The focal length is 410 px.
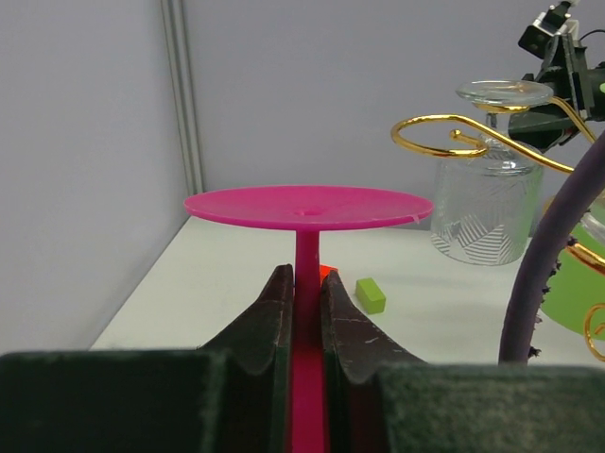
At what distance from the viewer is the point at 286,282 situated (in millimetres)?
124

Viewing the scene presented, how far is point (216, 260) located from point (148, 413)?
26.37 inches

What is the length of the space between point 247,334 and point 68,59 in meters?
0.51

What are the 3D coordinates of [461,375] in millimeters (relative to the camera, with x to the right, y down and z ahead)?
(13, 12, 32)

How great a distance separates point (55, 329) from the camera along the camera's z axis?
18.62 inches

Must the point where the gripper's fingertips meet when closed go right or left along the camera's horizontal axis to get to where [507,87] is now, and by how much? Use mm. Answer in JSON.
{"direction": "right", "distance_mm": 133}

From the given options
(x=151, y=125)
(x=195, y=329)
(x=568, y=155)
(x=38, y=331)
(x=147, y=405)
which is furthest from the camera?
(x=568, y=155)

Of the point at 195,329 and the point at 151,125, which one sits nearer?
the point at 195,329

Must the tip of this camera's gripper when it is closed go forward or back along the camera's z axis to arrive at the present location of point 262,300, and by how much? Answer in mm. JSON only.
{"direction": "back", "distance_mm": 39}

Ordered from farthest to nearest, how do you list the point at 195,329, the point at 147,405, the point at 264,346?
the point at 195,329, the point at 264,346, the point at 147,405

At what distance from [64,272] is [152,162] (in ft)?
0.86

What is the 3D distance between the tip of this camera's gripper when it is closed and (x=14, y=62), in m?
0.42

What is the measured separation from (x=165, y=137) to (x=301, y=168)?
260mm

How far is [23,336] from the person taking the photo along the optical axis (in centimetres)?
42.7

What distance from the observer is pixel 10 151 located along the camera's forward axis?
0.40m

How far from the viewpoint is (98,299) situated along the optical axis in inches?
21.75

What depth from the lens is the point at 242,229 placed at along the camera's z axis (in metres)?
0.78

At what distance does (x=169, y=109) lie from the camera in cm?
73.8

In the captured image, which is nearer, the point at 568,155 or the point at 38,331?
the point at 38,331

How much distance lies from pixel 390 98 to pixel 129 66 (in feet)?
1.43

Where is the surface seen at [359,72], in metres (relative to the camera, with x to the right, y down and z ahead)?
(0.101, -0.272, 0.716)

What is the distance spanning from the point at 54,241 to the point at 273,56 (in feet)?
1.53

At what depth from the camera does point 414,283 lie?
63.8 centimetres

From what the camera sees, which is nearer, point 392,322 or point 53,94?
point 53,94

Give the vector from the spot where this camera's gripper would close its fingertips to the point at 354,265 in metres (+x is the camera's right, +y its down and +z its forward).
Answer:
(0.086, 0.046, 0.529)

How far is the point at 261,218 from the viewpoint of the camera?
103mm

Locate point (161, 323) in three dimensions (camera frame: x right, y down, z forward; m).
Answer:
(-0.192, 0.132, 0.555)
